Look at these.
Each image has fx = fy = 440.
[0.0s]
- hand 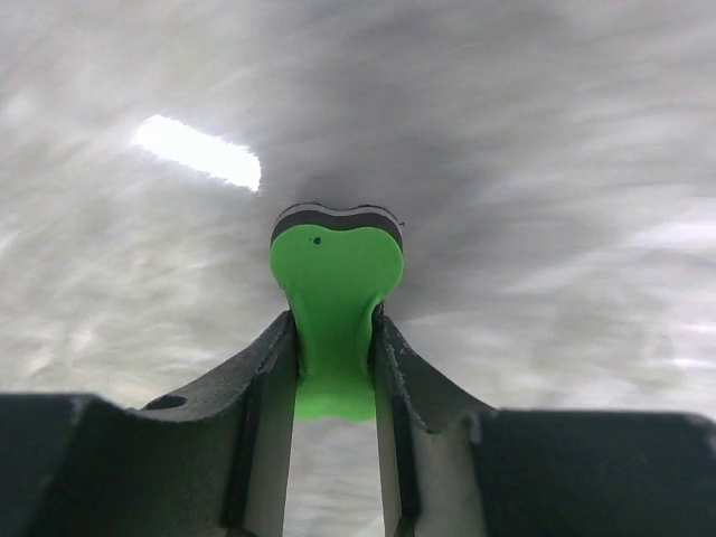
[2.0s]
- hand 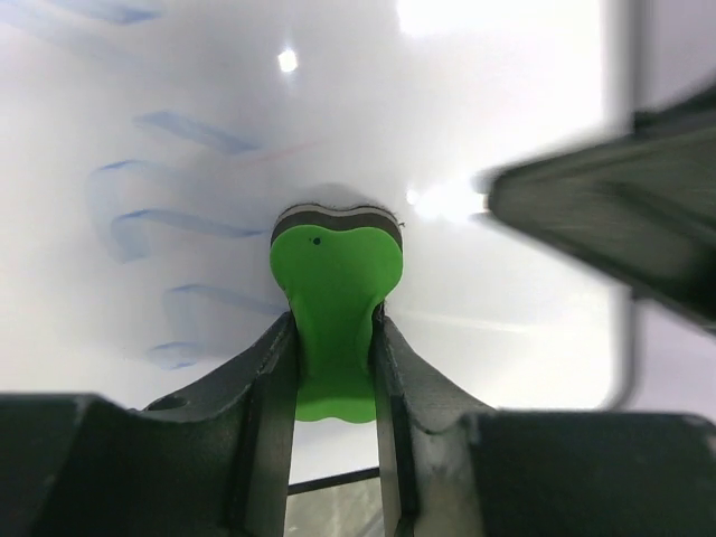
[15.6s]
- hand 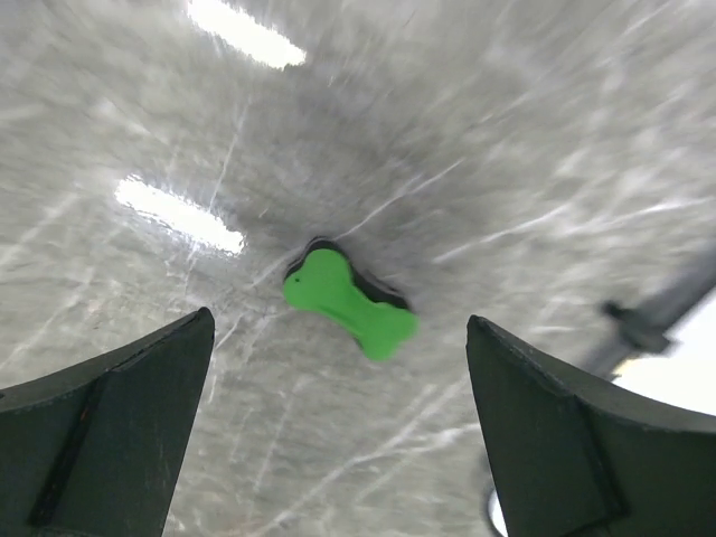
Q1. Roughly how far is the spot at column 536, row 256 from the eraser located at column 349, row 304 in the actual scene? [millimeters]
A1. They're about 115 mm apart.

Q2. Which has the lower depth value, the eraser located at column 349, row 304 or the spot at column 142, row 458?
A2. That would be the spot at column 142, row 458.

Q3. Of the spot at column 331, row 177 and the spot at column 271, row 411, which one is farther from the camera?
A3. The spot at column 271, row 411 is the farther one.

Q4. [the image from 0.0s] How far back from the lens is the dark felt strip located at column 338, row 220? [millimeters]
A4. Somewhere near 121 mm.

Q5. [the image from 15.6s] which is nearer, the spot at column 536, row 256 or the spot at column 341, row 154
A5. The spot at column 341, row 154 sits closer.

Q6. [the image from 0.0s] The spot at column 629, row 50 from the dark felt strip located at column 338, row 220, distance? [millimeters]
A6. I get 103 mm.

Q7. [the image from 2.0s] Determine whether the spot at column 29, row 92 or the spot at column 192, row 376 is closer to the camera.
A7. The spot at column 29, row 92, I think.

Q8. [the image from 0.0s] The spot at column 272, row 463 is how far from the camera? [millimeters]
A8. 92 mm.

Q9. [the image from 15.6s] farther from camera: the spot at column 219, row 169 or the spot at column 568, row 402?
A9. I think the spot at column 219, row 169.

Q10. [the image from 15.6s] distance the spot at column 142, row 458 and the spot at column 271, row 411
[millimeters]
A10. 177 mm or so.

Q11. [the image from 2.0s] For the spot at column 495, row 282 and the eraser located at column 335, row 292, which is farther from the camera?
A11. Looks like the spot at column 495, row 282.

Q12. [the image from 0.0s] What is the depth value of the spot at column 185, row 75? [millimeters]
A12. About 127 mm.

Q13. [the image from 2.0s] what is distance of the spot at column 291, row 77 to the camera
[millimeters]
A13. Depth: 124 mm.

